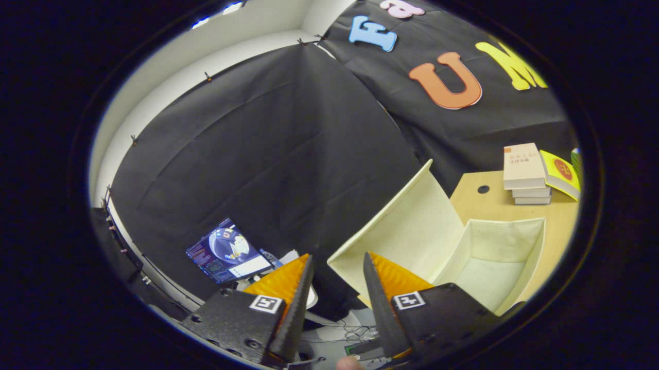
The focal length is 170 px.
Query: In this picture, how far from the camera is point [378, 163]? Answer in mm.
Result: 794 mm
Query: Please tell me the depth of point [347, 171] as seen from the camera. Answer in mm.
Result: 777 mm
Query: Checking: how far is point [349, 102] from my camera right now? Answer in mm.
Result: 751 mm
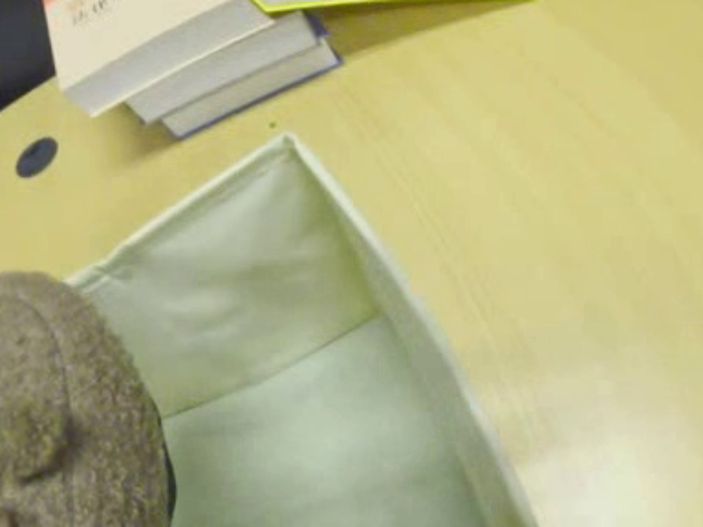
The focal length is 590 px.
Query: In this picture, how far from the camera is point [282, 92]? Answer in mm.
Result: 503 mm
Query: Please tell me the depth of point [242, 502] as seen from the camera. Answer in mm.
Result: 305 mm
Query: Checking: how far is point [390, 407] from my camera right now? Answer in mm.
Result: 322 mm
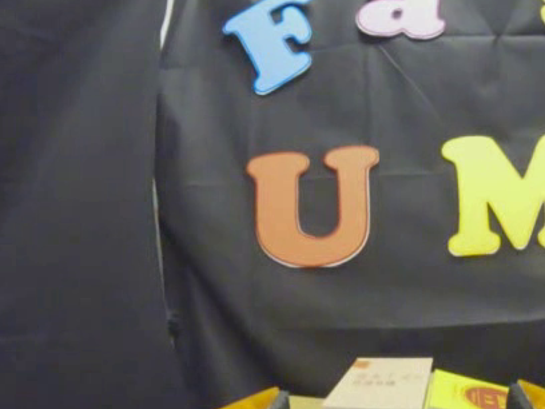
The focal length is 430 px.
Query: In this picture, how far from the camera is point [446, 219]? Answer in mm.
Result: 900 mm
Query: Please tell me the depth of point [115, 145] as seen from the camera. Answer in mm.
Result: 1033 mm
Query: Checking: how far is the yellow book near [466, 404] from my camera right now? Answer in mm.
Result: 565 mm
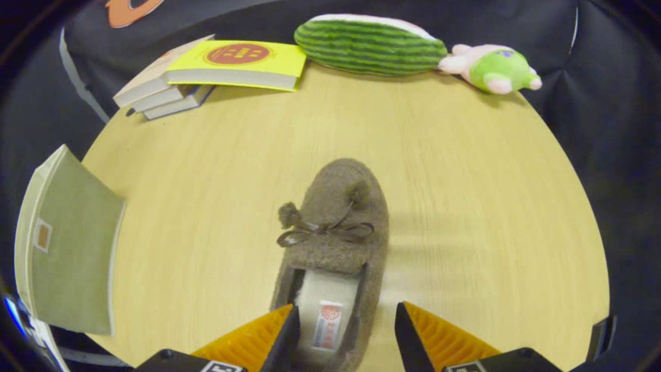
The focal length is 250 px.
Query: In this picture, how far from the camera is point [450, 37]? Answer in mm.
Result: 552 mm
Query: Please tell me the depth of the wooden table near [491, 184] as seen from the camera. Answer in mm.
Result: 297 mm
Query: Checking: how far is the green striped plush near [369, 45] from my camera right now? Answer in mm.
Result: 368 mm
